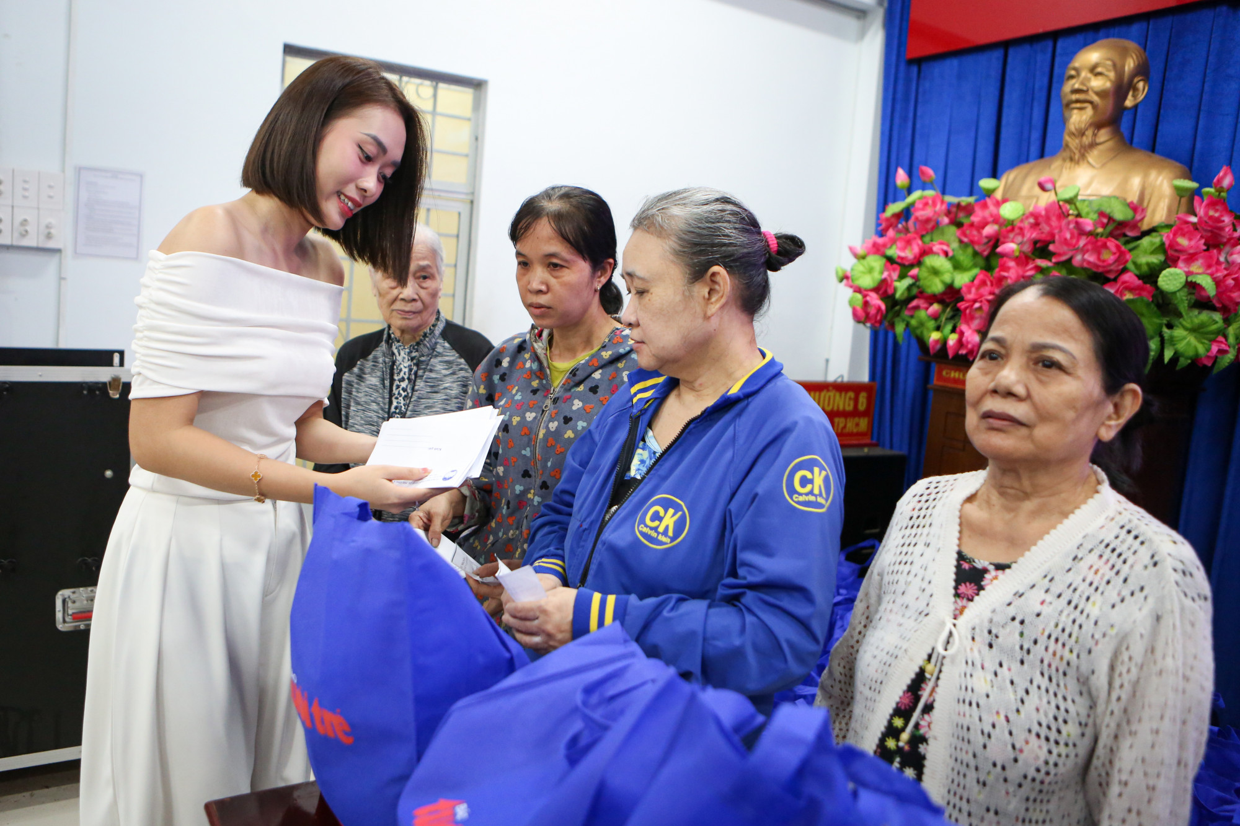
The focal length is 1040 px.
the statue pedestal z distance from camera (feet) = 8
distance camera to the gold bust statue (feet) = 9
